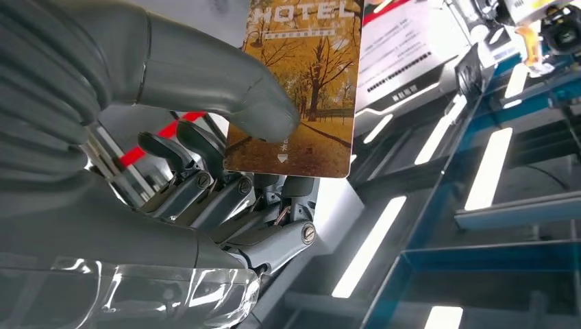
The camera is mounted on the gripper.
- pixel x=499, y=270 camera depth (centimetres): 202
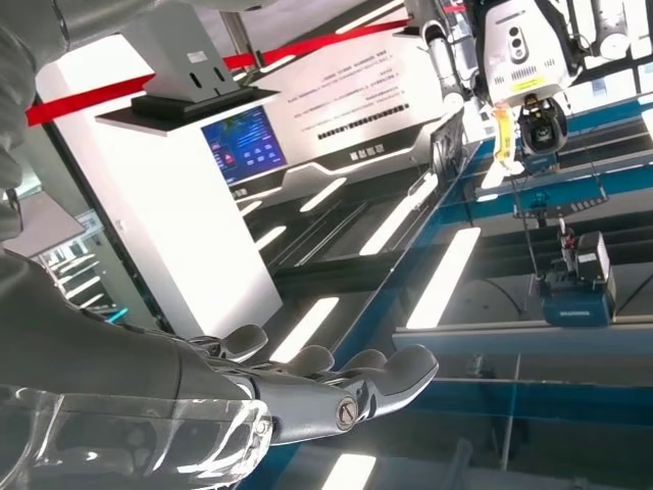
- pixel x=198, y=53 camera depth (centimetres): 126
